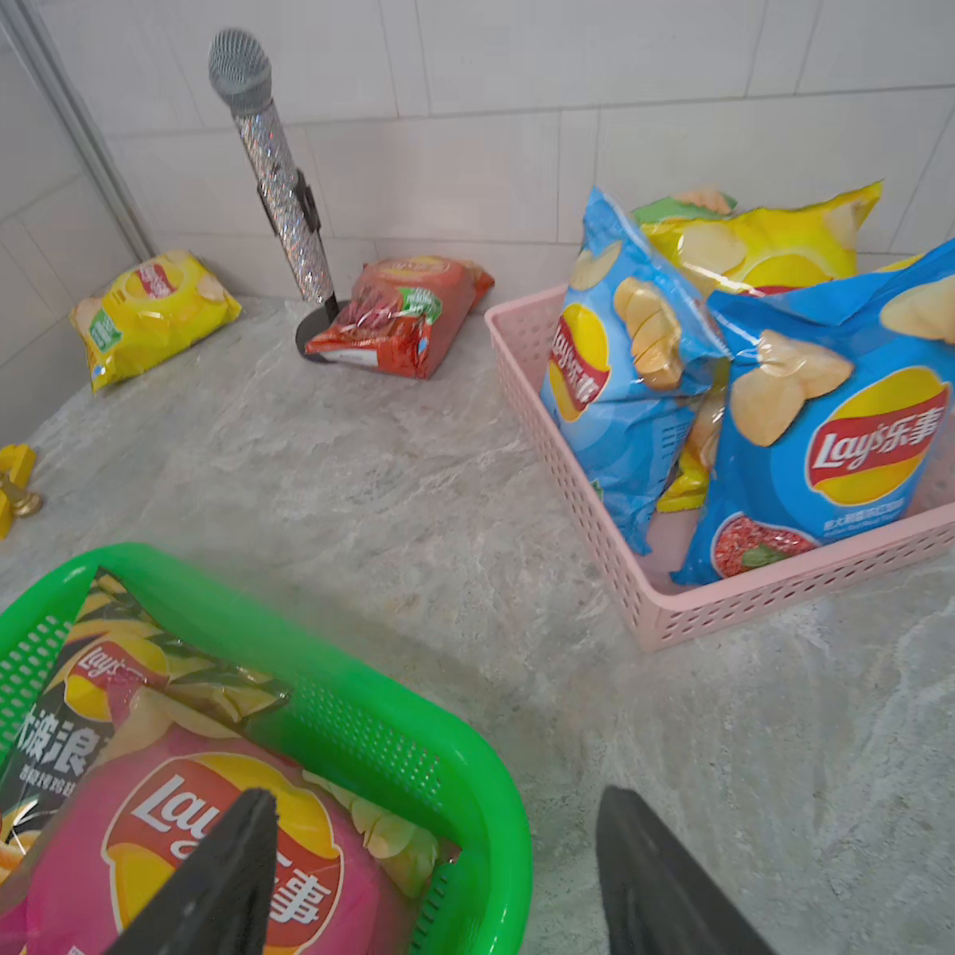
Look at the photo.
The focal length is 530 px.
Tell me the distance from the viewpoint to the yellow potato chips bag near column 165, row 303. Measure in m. About 0.702 m
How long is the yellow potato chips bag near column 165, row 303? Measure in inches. About 7.3 in
